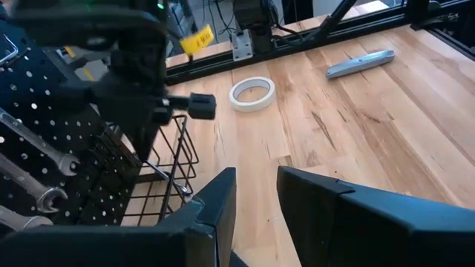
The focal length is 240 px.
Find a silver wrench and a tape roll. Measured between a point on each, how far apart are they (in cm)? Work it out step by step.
Silver wrench: pixel (15, 221), depth ≈ 23.5 cm
Tape roll: pixel (245, 107), depth ≈ 49.4 cm
Gap in the image plane ≈ 27.3 cm
Depth gap = 49.4 - 23.5 = 25.9 cm
Straight-line distance = √(gap in the image plane² + depth gap²) = √(27.3² + 25.9²) = 37.6 cm
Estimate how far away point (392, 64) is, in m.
0.49
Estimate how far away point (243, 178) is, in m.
0.39
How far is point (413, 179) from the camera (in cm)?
32.0
